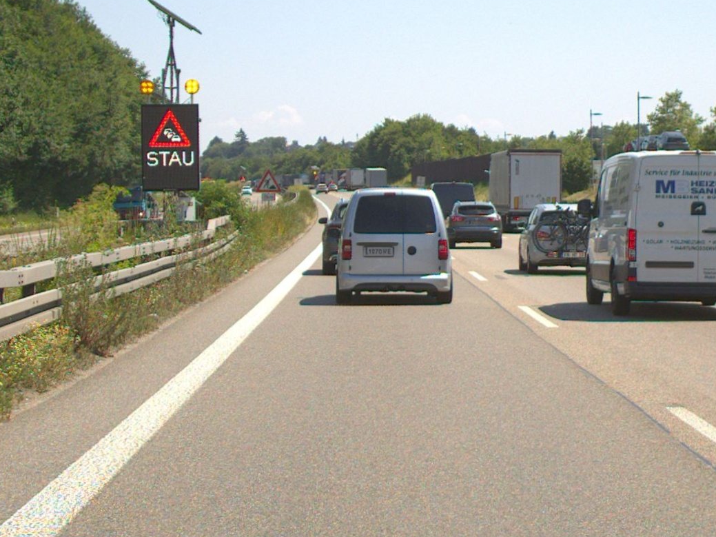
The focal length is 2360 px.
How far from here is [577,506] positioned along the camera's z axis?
12015 millimetres

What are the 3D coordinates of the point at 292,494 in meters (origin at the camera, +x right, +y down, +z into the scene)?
(-0.34, 1.18, 12.44)

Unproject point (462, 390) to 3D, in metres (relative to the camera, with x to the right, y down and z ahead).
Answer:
(0.84, 0.97, 18.97)

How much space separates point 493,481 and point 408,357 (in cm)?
1030

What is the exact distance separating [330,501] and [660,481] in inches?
78.5

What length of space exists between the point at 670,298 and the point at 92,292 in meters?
11.3

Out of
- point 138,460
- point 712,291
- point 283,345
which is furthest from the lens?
point 712,291

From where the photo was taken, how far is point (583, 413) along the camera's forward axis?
676 inches

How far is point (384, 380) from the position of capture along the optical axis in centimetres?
2028

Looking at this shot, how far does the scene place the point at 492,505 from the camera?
12.0 metres

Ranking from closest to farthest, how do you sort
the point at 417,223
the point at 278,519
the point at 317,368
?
the point at 278,519, the point at 317,368, the point at 417,223

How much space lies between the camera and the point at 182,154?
5634 cm

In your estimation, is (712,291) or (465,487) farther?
(712,291)

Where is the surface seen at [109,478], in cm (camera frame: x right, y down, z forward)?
(-138, 115, 1311)

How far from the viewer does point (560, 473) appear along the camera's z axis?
43.8 feet

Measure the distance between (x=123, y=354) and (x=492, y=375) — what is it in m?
4.28

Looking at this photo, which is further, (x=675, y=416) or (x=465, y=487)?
(x=675, y=416)

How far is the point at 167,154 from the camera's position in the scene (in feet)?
185

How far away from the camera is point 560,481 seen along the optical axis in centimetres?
1293

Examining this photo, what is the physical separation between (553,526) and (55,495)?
2.78 metres

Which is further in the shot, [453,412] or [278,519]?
[453,412]

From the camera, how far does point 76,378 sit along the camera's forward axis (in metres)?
19.9

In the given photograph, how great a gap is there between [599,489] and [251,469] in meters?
2.10
